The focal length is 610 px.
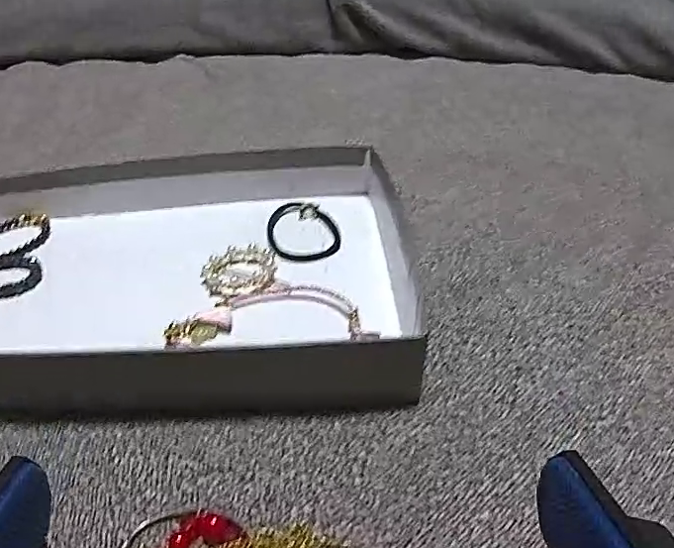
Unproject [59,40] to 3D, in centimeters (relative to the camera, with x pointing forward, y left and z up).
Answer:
(73.2, 37.4, 32.6)

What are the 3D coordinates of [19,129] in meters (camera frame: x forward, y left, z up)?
(0.546, 0.319, 0.150)

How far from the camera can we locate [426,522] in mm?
196

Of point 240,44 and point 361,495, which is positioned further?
point 240,44

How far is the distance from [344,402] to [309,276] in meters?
0.097

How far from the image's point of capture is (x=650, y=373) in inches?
10.17

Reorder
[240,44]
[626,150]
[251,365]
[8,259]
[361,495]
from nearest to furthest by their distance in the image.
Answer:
[361,495] < [251,365] < [8,259] < [626,150] < [240,44]

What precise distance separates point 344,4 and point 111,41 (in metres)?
0.310

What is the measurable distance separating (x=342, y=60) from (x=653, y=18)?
0.444 metres

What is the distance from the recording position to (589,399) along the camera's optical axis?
245mm

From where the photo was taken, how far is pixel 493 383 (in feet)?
0.846

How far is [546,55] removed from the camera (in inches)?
28.24

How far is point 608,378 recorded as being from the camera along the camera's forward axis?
25.7 centimetres

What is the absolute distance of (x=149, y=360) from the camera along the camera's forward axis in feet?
0.740

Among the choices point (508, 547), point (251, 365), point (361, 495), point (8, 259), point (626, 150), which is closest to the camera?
point (508, 547)

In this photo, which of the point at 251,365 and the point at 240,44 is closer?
the point at 251,365

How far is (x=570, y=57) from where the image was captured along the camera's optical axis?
715 mm

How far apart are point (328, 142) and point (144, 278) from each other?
0.724ft

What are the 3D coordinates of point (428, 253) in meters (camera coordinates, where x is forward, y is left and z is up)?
(0.348, -0.052, 0.012)

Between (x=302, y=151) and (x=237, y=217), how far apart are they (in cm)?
6.0

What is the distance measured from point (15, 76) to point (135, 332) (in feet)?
1.937

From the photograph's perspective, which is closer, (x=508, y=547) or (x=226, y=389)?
(x=508, y=547)

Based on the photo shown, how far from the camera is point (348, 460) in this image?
8.77 inches
